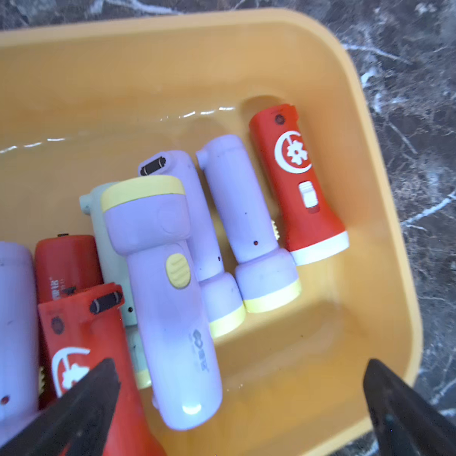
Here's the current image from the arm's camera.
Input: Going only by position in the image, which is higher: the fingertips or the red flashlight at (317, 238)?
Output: the red flashlight at (317, 238)
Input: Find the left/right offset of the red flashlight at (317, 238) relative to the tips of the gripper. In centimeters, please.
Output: right 5.5 cm
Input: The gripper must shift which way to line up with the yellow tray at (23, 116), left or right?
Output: left
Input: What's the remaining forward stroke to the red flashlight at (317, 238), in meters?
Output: around 0.096 m
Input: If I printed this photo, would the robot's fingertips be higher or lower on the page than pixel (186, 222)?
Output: lower
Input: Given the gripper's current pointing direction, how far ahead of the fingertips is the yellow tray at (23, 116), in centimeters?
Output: around 11.5 cm
